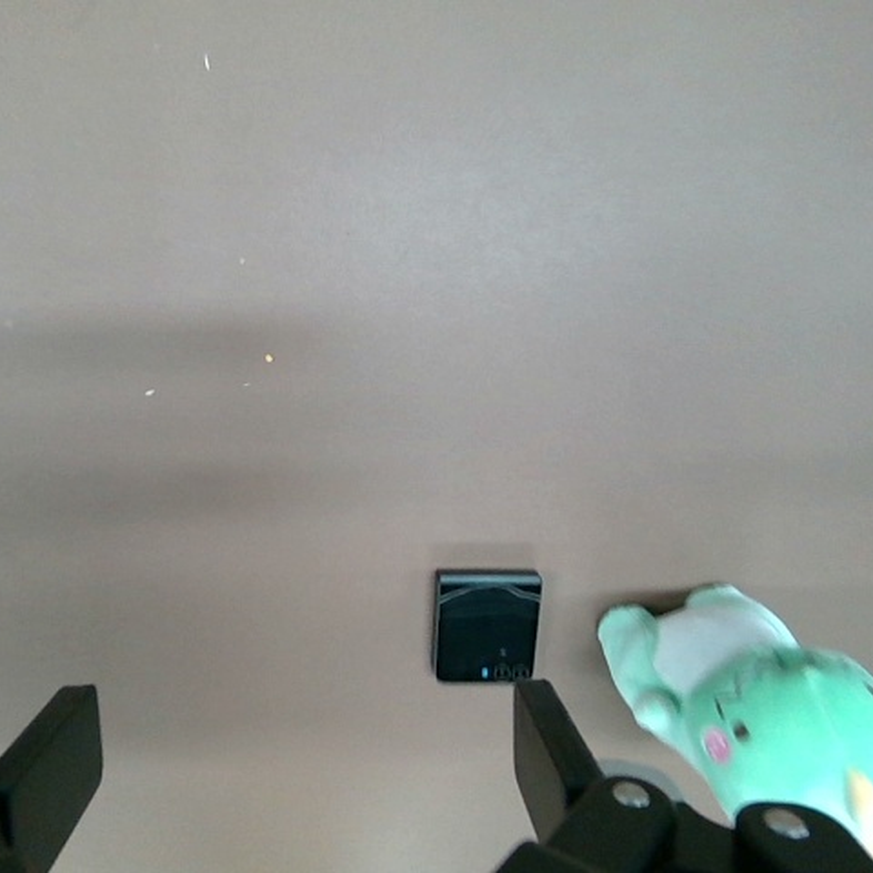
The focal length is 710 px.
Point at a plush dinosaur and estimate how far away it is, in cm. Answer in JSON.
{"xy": [775, 719], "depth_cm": 33.4}
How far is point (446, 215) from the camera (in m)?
0.430
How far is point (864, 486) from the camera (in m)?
0.471
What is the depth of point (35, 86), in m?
0.412
